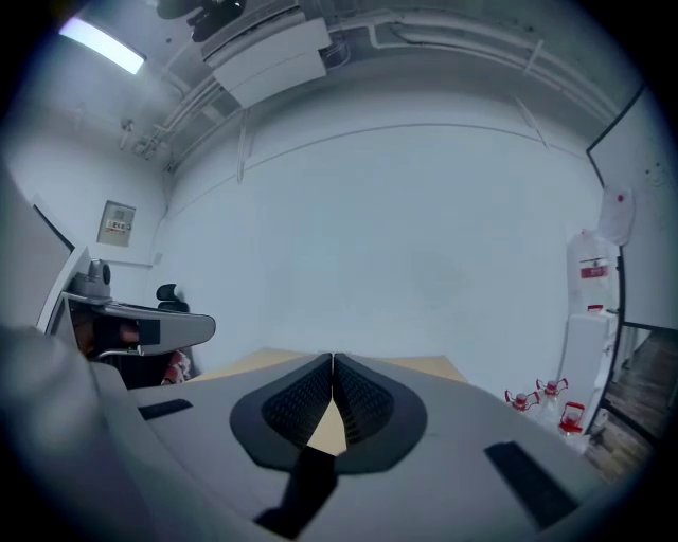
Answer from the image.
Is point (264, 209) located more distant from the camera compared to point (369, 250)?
Yes.

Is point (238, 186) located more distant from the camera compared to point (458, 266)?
Yes.

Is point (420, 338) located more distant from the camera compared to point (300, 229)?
No.

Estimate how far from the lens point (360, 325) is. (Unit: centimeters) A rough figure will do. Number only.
72

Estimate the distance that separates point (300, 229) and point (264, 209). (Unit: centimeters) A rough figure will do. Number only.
30

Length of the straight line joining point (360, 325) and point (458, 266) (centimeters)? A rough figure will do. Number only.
53

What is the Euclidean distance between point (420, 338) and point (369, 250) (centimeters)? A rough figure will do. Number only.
47

